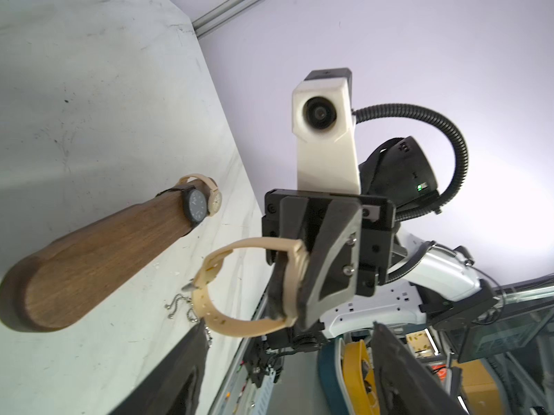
Input: Pixel <457, 213> vs pixel <48, 70>: how much deeper into the scene is the first, in centimetres? Format: JSON
Output: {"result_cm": 38.4}
Input: Is it the case that pixel <262, 109> lies farther from the camera than pixel <84, 104>? Format: JSON
Output: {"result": true}
Input: From where this photo was taken, how far away is pixel <233, 134>, in centimetres? Format: JSON
Output: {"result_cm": 77.8}
